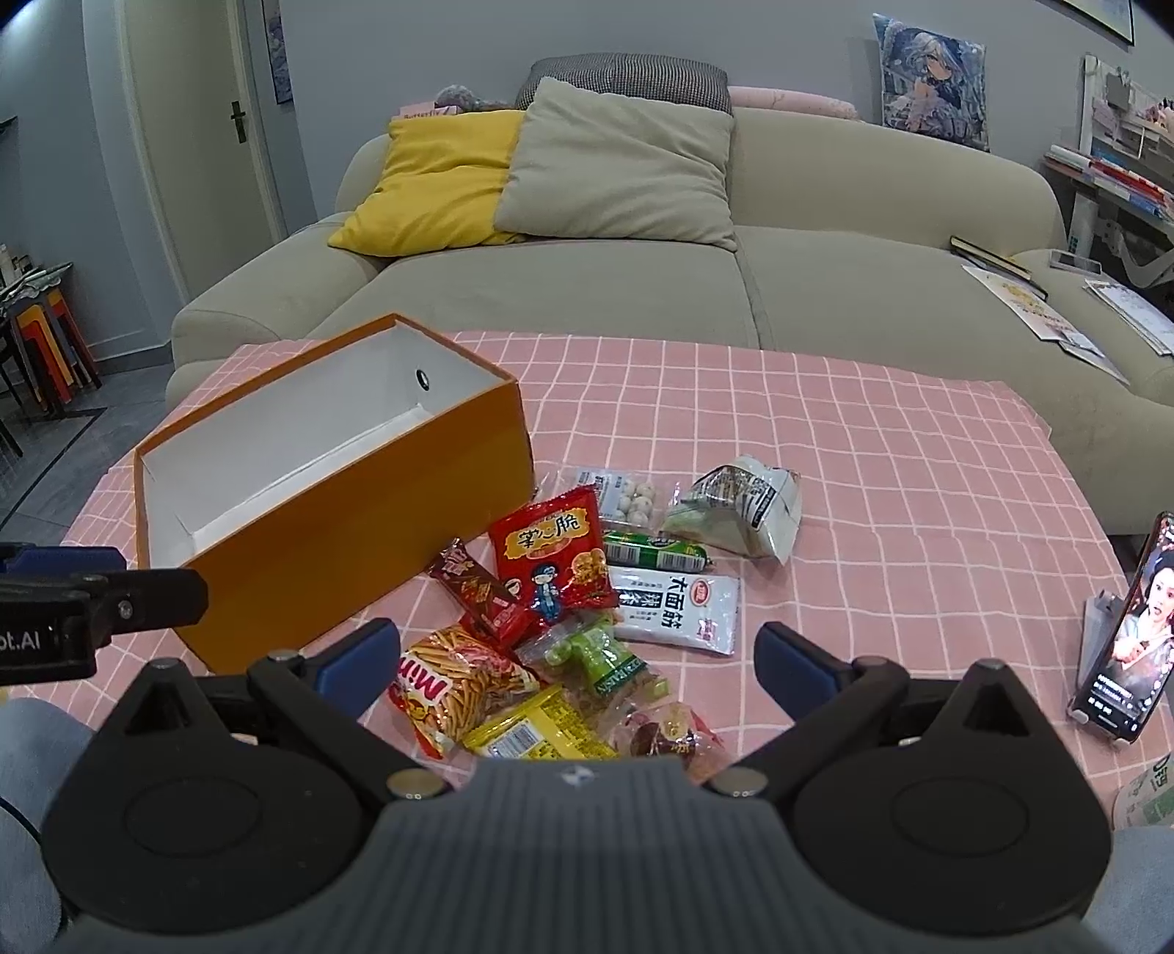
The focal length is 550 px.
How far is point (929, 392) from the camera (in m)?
0.538
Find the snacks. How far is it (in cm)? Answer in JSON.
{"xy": [587, 601], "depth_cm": 33.5}
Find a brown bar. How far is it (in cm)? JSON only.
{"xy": [480, 591], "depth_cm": 34.7}
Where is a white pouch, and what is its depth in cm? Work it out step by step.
Pixel: (679, 601)
Endpoints: (618, 607), (738, 617)
Size in the image = √((738 − 618)² + (617 − 607)²) = 120 px
True size ≈ 8.0 cm
Depth = focal length × true size / size in the image = 550 × 8.0 / 120 = 36.7 cm
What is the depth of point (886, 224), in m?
1.017
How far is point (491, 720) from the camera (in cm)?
30.5
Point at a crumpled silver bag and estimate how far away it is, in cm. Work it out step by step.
Pixel: (737, 505)
Endpoints: (685, 491), (800, 522)
Size in the image = √((800 − 685)² + (522 − 491)²) = 119 px
True size ≈ 8.7 cm
Depth = focal length × true size / size in the image = 550 × 8.7 / 119 = 40.2 cm
